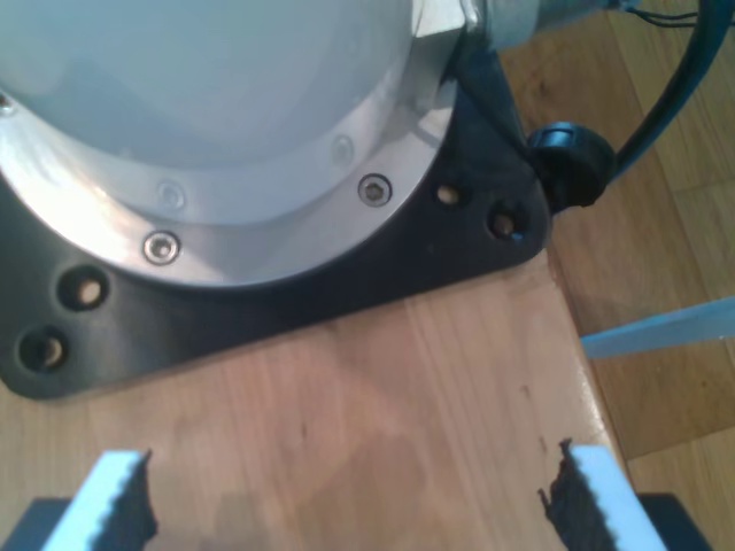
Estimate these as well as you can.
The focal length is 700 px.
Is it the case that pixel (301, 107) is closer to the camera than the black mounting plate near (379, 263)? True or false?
True.
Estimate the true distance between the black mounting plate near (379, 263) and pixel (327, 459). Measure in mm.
Roughly 53 millimeters.
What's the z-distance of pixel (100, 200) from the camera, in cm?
16.3 centimeters or so.
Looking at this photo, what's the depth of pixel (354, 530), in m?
I'd estimate 0.180 meters.
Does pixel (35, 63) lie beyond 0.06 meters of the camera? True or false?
True.
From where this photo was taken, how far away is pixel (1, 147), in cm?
About 16.7 centimeters.
